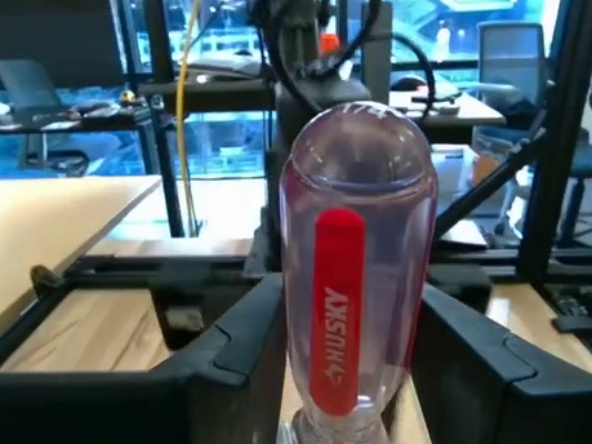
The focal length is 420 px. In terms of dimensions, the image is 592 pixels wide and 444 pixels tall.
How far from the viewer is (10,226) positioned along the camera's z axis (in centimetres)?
94.2

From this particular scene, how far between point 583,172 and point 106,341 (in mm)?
1770

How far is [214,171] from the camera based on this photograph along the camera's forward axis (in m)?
3.490

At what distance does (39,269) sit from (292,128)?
583mm

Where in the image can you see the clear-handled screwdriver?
(351, 296)

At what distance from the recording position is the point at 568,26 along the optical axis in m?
0.502

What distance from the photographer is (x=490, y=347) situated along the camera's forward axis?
0.218 ft

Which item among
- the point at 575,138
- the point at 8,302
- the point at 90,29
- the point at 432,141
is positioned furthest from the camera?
the point at 90,29

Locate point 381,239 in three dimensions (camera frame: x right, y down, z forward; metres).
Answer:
(0.015, 0.003, 0.072)

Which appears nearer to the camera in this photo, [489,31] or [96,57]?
[489,31]

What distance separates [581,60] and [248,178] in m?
3.029

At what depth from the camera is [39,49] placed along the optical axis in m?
2.854

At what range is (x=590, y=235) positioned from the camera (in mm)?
2004

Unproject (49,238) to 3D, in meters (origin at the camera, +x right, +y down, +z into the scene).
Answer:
(-0.519, 0.034, 0.873)

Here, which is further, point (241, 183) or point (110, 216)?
point (241, 183)

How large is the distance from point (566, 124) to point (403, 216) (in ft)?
1.918

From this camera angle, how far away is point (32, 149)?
2838mm

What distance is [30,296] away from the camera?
0.684 metres
